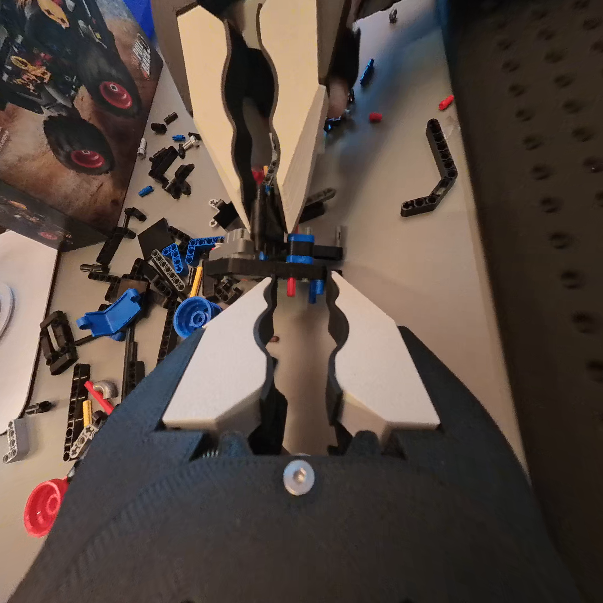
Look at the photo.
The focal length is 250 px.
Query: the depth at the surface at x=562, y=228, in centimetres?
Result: Depth: 13.2 centimetres.
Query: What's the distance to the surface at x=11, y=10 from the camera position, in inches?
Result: Estimated at 7.3 inches.
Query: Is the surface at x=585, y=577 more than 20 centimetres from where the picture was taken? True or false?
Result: false
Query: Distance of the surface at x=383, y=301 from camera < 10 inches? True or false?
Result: true
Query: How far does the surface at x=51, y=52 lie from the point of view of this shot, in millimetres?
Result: The camera is 208 millimetres from the surface at x=51, y=52.
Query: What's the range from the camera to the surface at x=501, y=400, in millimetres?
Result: Close to 133 millimetres.
